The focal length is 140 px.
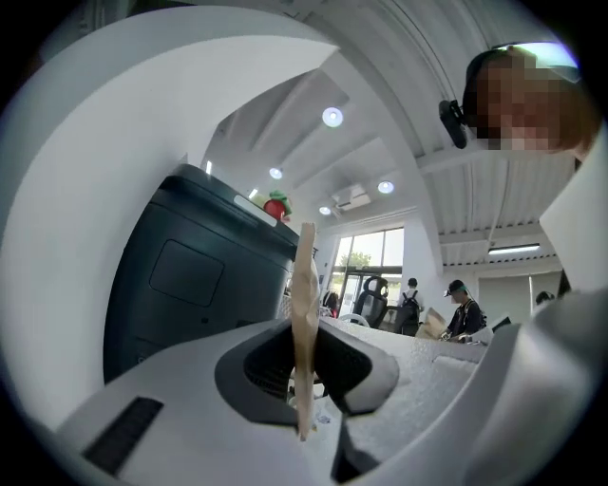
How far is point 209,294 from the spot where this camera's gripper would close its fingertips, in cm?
32.3

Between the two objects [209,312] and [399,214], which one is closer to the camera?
[209,312]

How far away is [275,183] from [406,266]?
20.489ft

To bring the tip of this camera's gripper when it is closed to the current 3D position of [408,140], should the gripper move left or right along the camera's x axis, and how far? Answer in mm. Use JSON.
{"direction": "right", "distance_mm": 1146}

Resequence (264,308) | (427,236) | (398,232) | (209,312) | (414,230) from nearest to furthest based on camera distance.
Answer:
1. (209,312)
2. (264,308)
3. (427,236)
4. (414,230)
5. (398,232)

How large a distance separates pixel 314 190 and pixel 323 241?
2.70 metres

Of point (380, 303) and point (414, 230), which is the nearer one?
point (380, 303)

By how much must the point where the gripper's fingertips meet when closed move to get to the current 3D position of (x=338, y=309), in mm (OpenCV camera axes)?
(1505, 2778, 5632)

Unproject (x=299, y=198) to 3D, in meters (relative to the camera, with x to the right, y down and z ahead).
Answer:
(-0.176, -2.187, 6.713)

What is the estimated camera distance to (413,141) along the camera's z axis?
1.17 metres

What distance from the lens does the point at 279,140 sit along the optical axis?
15.370ft

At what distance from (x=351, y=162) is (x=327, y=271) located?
4.77 meters

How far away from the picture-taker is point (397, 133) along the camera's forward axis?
1.01m

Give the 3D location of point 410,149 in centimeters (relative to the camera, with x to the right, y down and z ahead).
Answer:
(109.8, -97.1, 110.3)

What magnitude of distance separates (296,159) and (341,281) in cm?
552.1

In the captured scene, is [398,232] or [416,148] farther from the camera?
[398,232]

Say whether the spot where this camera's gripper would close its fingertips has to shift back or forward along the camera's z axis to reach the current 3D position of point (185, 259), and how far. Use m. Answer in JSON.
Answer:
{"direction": "forward", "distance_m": 0.173}

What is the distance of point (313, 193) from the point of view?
6611 mm

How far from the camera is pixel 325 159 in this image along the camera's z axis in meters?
4.89

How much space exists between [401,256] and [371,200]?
2.64 meters

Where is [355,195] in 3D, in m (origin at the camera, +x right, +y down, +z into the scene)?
(2.135, -2.007, 5.485)

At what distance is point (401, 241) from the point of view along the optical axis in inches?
194.09

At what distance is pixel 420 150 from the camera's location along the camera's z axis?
123.2cm

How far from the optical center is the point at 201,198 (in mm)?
299

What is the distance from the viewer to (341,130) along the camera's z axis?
367.8 centimetres

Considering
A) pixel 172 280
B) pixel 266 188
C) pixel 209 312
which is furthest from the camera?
pixel 266 188

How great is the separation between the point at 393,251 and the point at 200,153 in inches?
254.69
